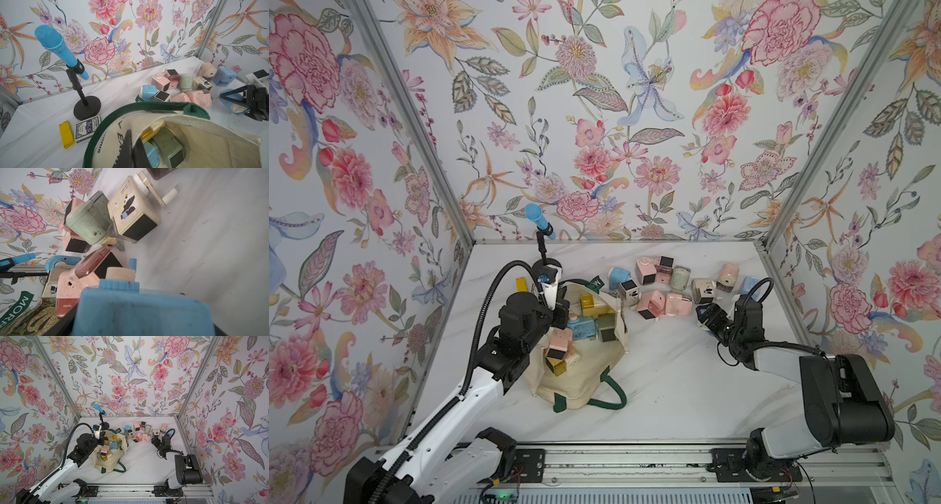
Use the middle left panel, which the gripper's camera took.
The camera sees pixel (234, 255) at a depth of 8 centimeters.
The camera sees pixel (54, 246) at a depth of 59 centimeters.
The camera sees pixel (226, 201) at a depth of 9 centimeters.
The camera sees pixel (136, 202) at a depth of 11 centimeters.
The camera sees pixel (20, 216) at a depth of 38 centimeters.
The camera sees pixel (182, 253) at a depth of 11 centimeters.
